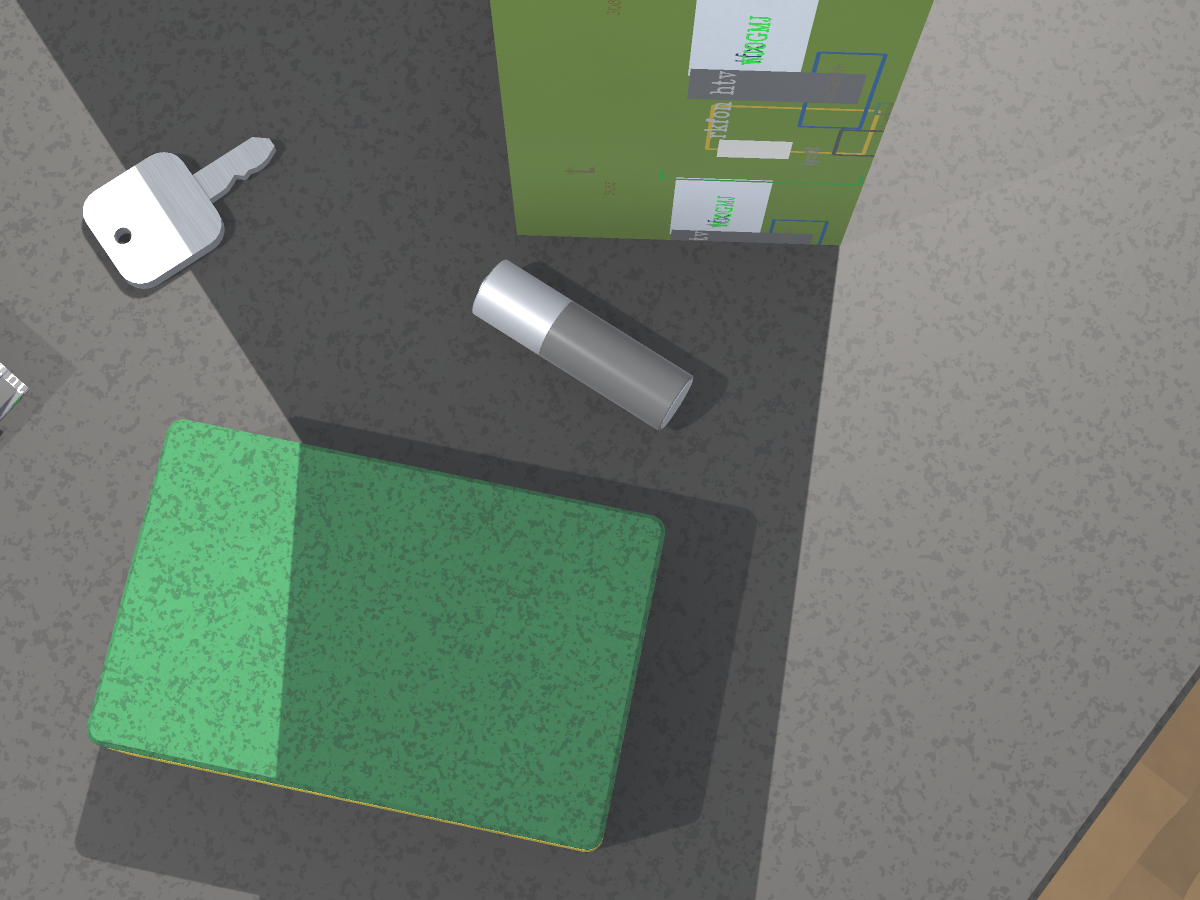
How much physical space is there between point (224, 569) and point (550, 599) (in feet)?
0.219

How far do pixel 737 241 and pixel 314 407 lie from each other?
0.338 ft

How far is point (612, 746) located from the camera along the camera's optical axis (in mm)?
369

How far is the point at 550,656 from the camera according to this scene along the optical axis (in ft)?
1.224

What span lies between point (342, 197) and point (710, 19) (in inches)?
5.35

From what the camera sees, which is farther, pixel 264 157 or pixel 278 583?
pixel 264 157

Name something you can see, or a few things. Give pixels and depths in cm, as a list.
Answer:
- battery [582, 344]: 40.3 cm
- sponge [380, 635]: 37.4 cm

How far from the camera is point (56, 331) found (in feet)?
1.373

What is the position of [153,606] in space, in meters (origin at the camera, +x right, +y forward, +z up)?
(-0.091, 0.375, -0.032)

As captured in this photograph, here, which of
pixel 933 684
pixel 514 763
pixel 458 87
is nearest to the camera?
pixel 514 763

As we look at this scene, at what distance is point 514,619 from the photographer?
0.375m

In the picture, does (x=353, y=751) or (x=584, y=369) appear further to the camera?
(x=584, y=369)

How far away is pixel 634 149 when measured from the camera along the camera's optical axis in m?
0.372

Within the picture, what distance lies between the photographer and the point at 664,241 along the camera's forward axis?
0.424 m

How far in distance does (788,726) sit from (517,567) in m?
0.071

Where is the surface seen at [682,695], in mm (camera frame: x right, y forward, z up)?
(18, 400, -53)

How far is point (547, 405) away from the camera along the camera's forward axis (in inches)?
16.33

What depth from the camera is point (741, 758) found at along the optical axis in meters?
0.397
